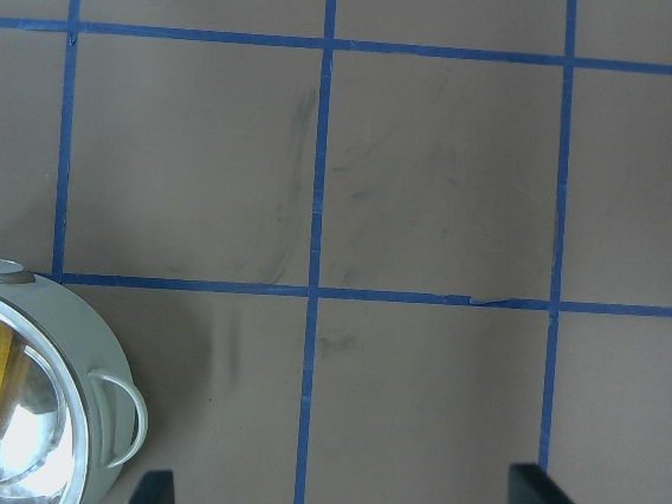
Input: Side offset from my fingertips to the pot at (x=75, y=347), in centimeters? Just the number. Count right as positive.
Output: -18.0
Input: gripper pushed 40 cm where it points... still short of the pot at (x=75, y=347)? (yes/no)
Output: No
